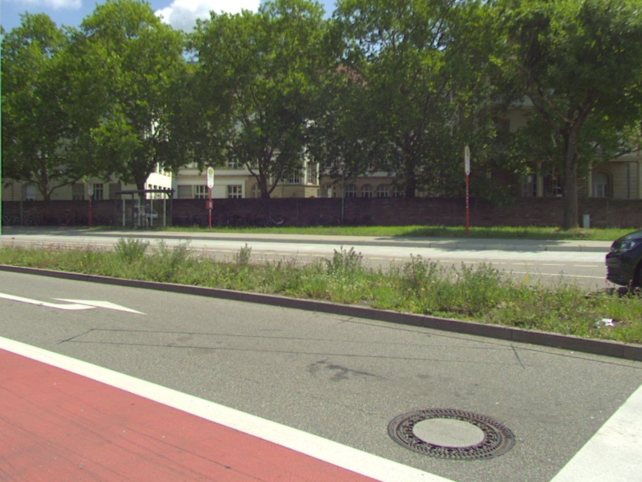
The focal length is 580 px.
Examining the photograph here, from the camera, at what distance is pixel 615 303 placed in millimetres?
6606

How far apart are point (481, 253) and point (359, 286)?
38.8 ft

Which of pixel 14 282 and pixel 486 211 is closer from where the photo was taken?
pixel 14 282

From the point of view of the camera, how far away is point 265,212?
44.3 metres

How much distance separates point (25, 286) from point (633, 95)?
23.4m

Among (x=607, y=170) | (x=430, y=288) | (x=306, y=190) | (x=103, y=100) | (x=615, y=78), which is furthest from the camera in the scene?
(x=306, y=190)

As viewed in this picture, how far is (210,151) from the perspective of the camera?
49.5m

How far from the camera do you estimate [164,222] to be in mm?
37349

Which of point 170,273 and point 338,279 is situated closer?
point 338,279

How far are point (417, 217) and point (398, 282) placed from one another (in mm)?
34853

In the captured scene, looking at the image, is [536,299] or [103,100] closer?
[536,299]

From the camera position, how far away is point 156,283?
963 cm

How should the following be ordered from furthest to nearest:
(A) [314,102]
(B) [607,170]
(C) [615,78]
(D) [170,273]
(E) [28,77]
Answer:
(B) [607,170] → (E) [28,77] → (A) [314,102] → (C) [615,78] → (D) [170,273]

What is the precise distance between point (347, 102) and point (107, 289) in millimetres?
32603

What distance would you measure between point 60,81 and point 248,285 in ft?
133

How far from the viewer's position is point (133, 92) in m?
44.5

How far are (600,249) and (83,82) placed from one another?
3640 centimetres

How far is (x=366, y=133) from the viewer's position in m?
37.4

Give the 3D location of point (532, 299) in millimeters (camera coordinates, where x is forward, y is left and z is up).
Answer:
(7067, -2498, -665)

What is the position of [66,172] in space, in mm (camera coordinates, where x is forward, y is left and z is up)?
(49841, 22701, 5894)

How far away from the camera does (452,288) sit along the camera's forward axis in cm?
791

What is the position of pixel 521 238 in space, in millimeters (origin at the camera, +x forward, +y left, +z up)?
(22060, -7469, 94)

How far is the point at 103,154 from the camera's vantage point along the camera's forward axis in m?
39.4
